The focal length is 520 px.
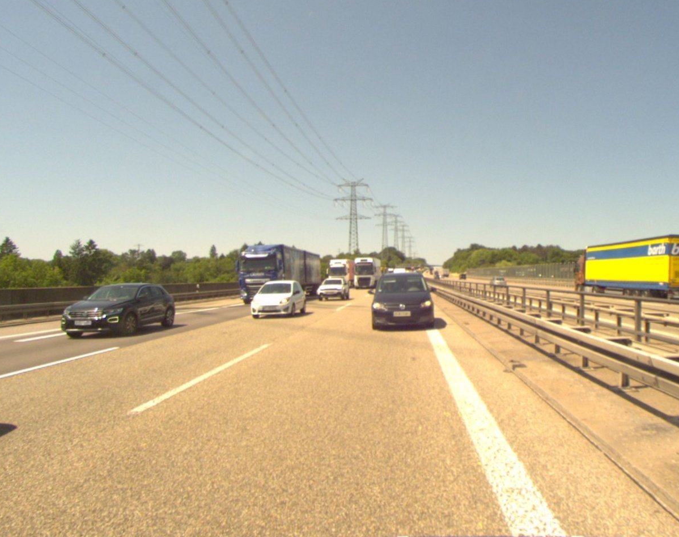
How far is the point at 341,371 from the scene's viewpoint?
9025mm

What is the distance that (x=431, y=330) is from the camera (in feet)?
46.4

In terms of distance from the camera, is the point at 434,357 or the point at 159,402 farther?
the point at 434,357

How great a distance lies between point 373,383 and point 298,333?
7.99 m

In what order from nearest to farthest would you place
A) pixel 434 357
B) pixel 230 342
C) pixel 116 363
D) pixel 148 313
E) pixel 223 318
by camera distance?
pixel 434 357
pixel 116 363
pixel 230 342
pixel 148 313
pixel 223 318

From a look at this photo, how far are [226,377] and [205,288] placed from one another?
36331mm

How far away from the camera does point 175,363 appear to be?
1090 cm

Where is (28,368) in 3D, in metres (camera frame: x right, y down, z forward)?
(-6.11, 2.01, 11.17)

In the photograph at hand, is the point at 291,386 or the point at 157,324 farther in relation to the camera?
the point at 157,324

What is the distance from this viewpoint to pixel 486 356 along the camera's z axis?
9.80 meters

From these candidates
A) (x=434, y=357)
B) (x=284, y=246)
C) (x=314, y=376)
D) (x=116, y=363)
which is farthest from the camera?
(x=284, y=246)

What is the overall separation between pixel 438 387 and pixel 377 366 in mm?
2102

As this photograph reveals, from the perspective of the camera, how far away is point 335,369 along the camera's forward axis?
9211mm

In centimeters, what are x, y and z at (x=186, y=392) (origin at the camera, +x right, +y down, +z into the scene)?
(-222, 186, 803)

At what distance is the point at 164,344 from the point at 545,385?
10.5 m

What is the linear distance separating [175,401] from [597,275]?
3878 centimetres

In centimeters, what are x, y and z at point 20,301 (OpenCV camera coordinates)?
(-1351, 147, 2422)

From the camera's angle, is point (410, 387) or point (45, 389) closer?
point (410, 387)

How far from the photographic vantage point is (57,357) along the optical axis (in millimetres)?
12597

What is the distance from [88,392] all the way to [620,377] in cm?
762

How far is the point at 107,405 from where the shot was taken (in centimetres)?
743

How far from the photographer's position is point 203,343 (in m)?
14.2

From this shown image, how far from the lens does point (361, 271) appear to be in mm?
64025
